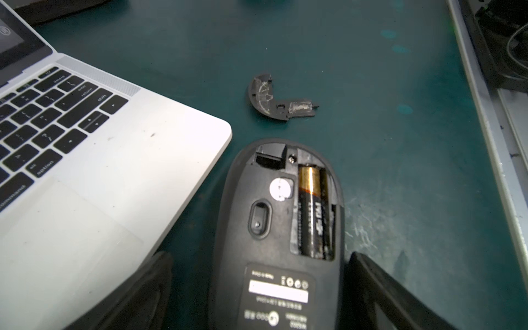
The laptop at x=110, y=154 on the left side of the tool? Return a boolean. True
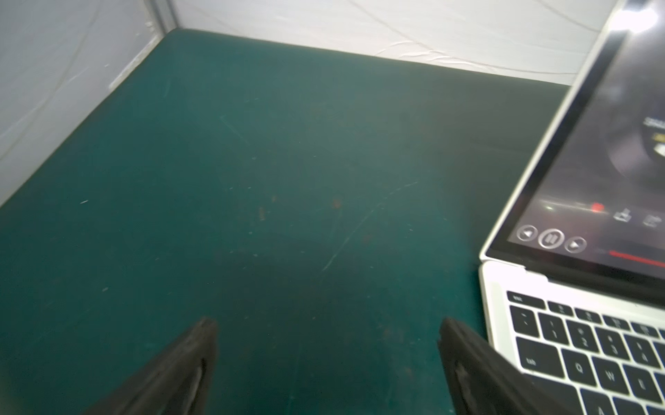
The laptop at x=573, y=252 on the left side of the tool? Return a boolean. False
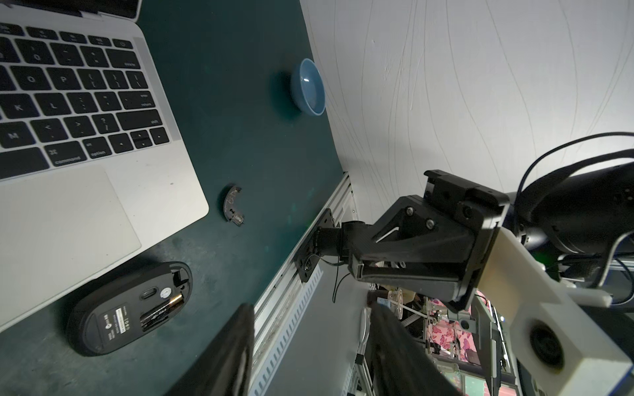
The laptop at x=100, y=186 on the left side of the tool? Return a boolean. True
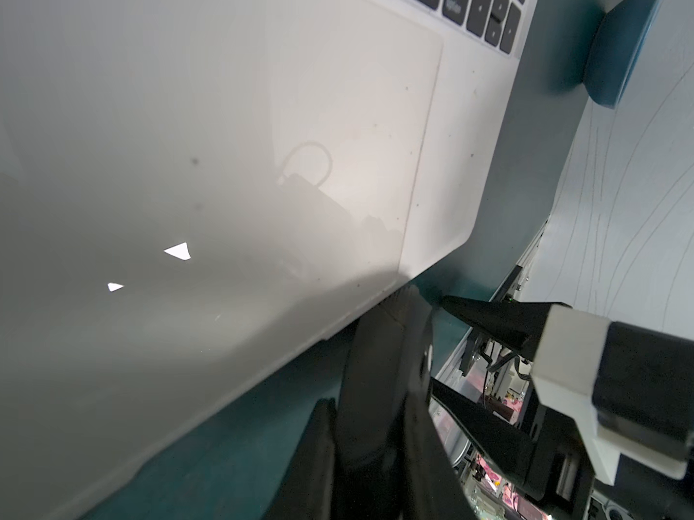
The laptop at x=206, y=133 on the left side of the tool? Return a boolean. True
